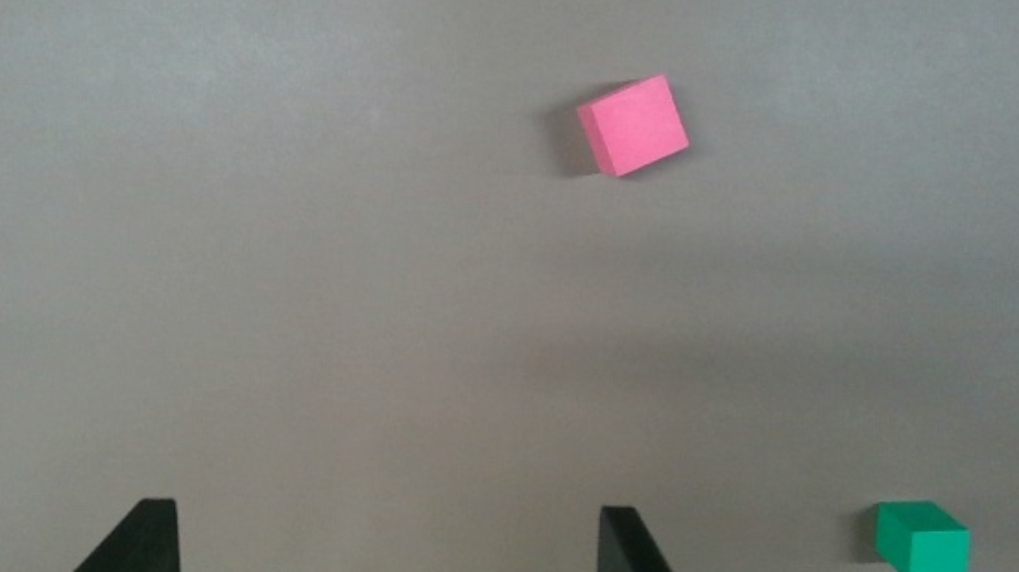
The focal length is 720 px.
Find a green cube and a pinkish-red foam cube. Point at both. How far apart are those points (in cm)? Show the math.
Green cube: at (922, 539), depth ≈ 61.3 cm
Pinkish-red foam cube: at (635, 130), depth ≈ 54.3 cm
Gap across the image ≈ 43.3 cm
Depth gap = 61.3 - 54.3 = 7.0 cm
Straight-line distance = √(gap across the image² + depth gap²) = √(43.3² + 7.0²) = 43.9 cm
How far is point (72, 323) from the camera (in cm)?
64.7
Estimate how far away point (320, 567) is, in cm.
68.9
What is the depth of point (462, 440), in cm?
66.0
